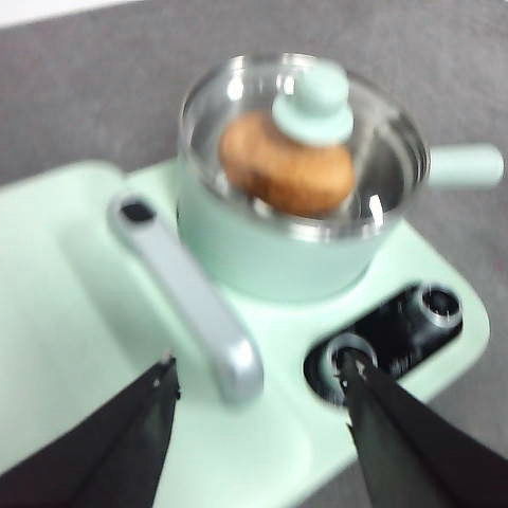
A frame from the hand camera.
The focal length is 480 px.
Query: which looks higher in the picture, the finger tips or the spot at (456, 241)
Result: The spot at (456, 241).
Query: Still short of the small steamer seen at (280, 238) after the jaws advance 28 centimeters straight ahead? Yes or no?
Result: No.
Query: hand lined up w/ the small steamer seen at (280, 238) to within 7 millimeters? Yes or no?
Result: No.
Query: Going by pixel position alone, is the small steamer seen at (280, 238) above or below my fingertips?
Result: Above.
